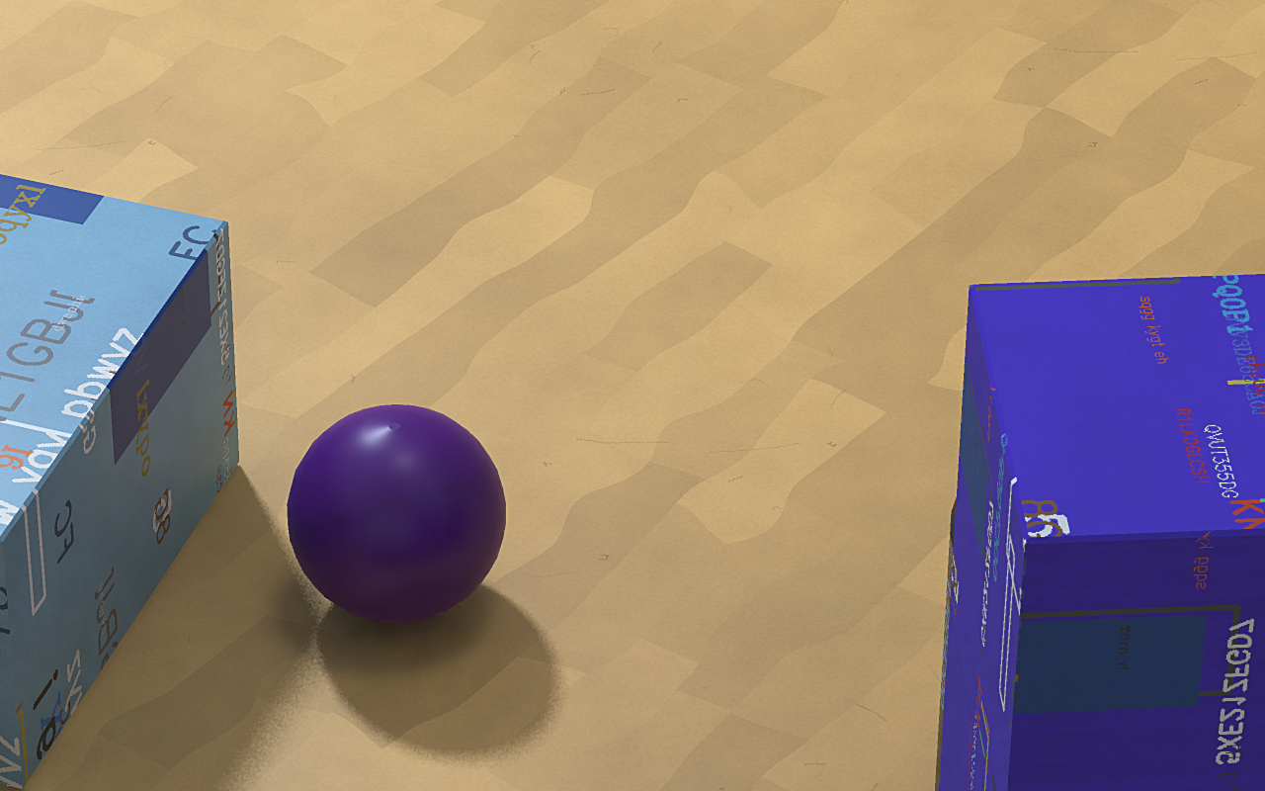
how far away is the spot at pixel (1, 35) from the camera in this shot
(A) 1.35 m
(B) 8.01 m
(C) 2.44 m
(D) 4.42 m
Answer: A
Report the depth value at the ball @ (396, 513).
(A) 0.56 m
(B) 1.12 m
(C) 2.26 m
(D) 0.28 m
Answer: B
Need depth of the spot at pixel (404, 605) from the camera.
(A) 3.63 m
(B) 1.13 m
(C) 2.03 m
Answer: B
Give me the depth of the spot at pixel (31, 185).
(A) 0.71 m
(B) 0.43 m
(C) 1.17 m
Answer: C
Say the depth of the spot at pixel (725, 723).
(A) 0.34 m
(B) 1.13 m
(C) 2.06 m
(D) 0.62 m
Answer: B
